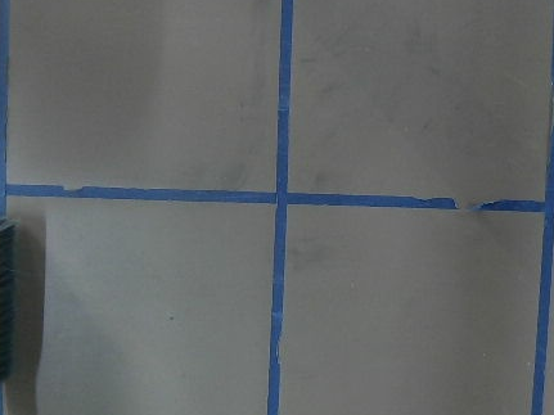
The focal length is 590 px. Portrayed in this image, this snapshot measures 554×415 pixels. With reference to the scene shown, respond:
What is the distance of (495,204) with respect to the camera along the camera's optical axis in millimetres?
520

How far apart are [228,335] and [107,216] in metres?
0.148

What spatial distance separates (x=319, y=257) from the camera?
519mm

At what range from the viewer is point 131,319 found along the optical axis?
1.700 ft

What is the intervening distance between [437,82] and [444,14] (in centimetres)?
5.8

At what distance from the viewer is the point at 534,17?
0.515m

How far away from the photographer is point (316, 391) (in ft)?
1.715

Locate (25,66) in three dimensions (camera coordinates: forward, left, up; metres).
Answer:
(0.509, 0.215, 0.120)

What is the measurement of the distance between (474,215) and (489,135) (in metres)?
0.070

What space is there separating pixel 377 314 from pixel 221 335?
0.138 m

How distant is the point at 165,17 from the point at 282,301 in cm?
26.4

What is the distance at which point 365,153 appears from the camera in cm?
51.7

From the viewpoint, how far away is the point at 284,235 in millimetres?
518

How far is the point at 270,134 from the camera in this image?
51.5 cm

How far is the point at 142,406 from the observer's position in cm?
52.1

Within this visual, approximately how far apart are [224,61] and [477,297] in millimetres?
302

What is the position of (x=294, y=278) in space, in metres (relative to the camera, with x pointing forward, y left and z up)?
(0.519, -0.016, -0.062)

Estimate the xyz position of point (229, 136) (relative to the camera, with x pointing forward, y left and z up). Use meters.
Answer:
(0.514, 0.041, 0.061)
